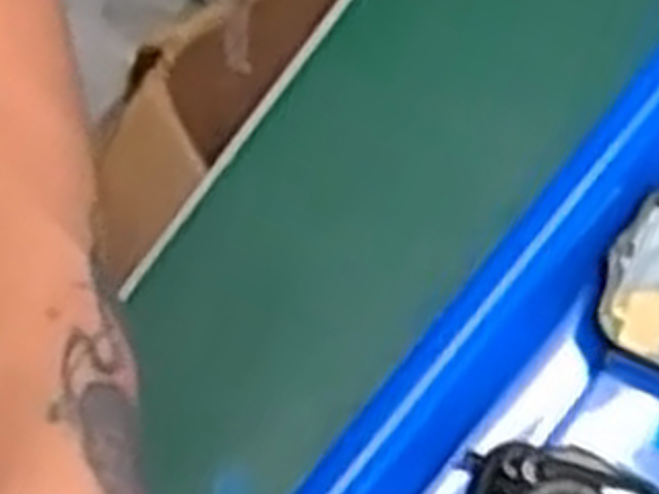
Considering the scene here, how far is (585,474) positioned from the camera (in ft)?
1.18

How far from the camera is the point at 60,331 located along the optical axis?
288mm

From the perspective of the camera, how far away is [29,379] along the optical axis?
0.914 feet

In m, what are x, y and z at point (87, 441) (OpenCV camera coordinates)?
(-0.041, 0.033, 0.271)

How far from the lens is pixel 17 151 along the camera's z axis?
32.1 centimetres

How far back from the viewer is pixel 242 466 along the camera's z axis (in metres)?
0.37

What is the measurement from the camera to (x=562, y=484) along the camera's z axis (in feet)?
1.17

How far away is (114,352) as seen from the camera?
0.951 ft

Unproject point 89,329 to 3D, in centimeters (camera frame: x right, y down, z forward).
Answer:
(-4.4, 1.5, 29.1)

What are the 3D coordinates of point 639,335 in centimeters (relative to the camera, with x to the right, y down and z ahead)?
(7.1, 2.0, 37.5)

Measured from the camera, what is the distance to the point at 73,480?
0.868 feet

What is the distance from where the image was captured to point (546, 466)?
0.36 meters
